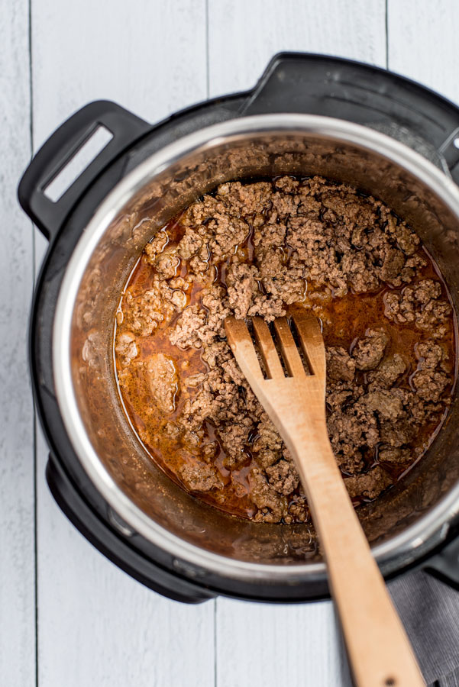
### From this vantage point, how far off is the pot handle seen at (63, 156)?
0.483 metres.

